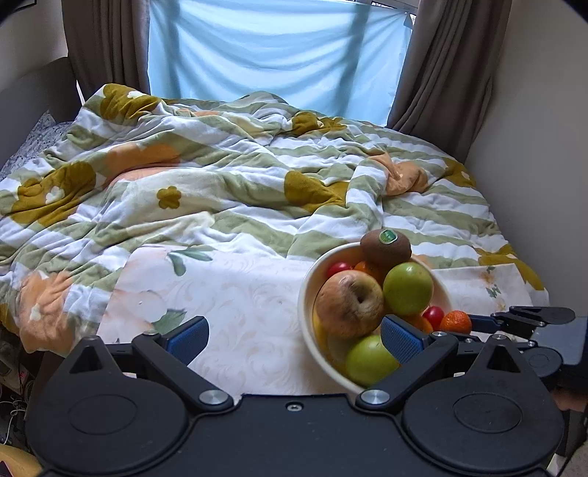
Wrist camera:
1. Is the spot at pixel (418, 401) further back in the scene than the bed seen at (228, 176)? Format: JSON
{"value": false}
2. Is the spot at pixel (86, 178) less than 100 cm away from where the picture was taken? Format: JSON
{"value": true}
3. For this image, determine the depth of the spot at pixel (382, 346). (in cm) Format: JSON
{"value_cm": 23.1}
